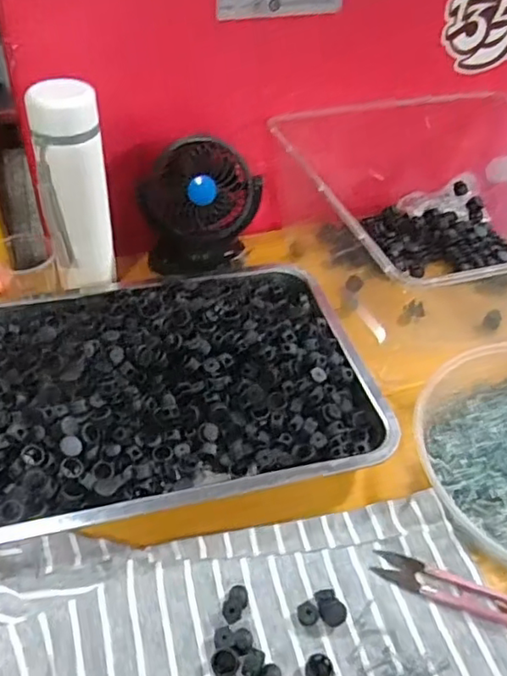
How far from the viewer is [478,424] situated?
1.658ft

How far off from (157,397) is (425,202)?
0.421 m

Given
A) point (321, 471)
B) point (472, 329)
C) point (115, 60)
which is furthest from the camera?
point (472, 329)

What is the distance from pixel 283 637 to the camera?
400 mm

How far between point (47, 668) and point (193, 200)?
42.9 cm

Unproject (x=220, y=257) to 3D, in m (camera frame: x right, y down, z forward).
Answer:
(-0.037, -0.090, 0.674)

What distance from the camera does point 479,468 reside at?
0.478 metres

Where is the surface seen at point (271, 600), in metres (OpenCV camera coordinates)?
(0.012, 0.180, 0.418)

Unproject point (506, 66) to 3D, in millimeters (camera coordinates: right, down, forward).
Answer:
(289, -311, 705)

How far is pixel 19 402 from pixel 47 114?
24.1 cm

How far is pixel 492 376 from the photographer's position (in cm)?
56.1

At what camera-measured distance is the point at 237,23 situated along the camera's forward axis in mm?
583

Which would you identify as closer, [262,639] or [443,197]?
[262,639]

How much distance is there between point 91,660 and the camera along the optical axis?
0.383 meters

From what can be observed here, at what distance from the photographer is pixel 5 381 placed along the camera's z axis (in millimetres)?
507

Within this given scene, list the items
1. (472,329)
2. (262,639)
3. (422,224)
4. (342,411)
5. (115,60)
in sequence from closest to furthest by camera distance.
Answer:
(262,639) → (342,411) → (115,60) → (472,329) → (422,224)

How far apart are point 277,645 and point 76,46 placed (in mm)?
526

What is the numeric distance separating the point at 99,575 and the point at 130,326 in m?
0.203

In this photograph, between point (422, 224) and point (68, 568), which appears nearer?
point (68, 568)

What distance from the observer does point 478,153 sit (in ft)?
2.557

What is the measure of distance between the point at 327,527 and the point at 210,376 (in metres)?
0.151

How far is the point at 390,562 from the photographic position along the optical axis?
439 millimetres

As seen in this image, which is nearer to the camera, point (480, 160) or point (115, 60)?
point (115, 60)
